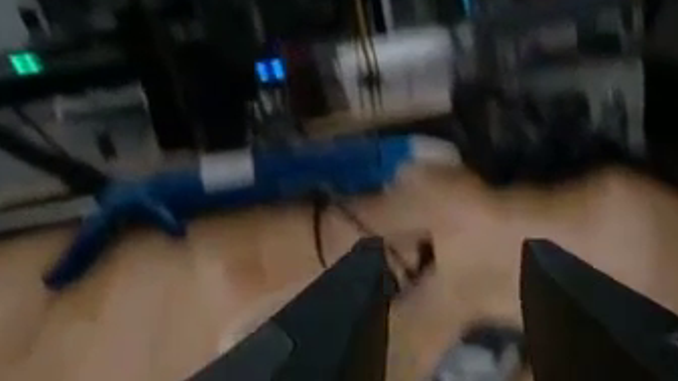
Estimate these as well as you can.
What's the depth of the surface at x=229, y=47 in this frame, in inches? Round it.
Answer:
Close to 23 in.
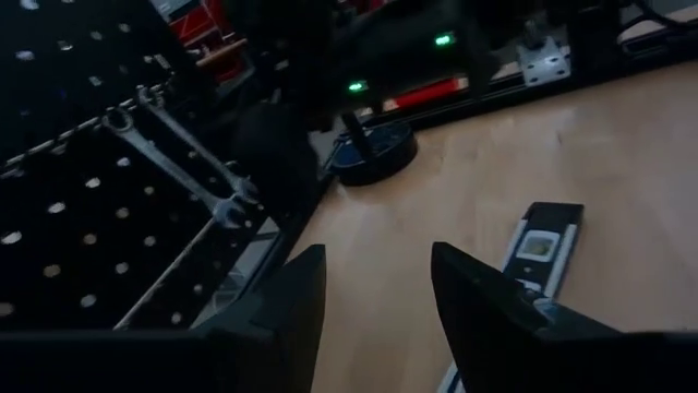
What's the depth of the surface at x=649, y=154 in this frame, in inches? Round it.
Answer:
Close to 12 in.
